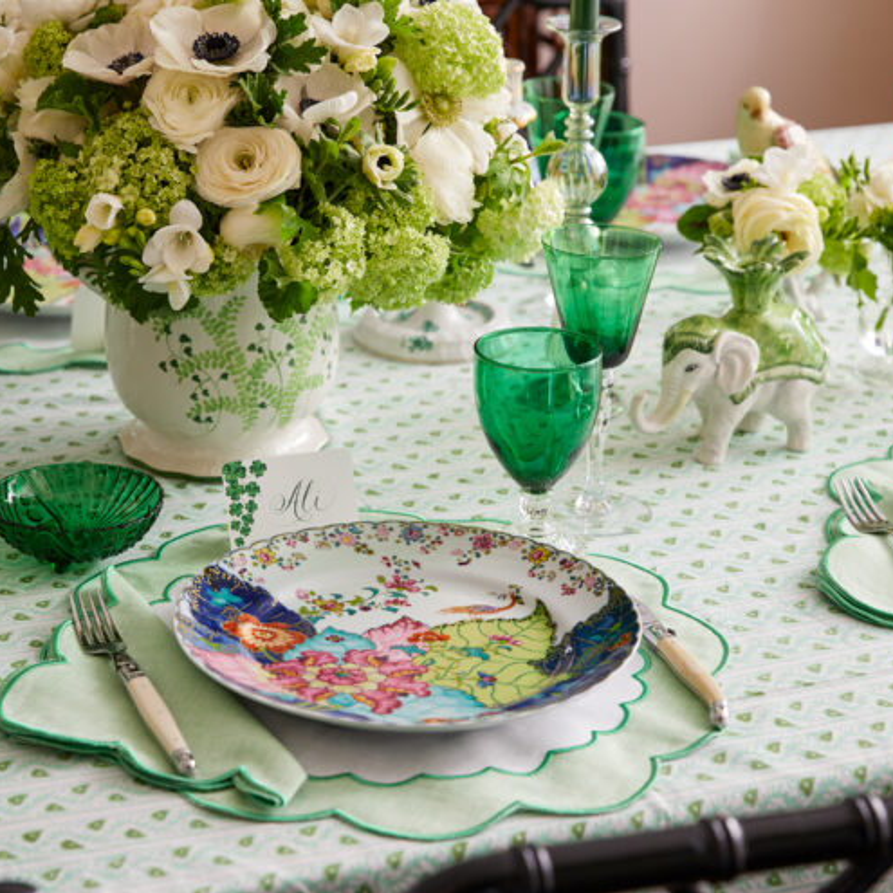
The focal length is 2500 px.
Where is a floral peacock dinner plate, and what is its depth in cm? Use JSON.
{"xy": [406, 623], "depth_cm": 154.0}
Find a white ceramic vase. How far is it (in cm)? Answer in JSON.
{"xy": [220, 381], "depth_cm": 171.4}
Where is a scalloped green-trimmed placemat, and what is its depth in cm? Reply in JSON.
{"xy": [354, 796], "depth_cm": 137.7}
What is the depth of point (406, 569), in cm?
159.1
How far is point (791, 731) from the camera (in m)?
1.441
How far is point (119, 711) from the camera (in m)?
1.446
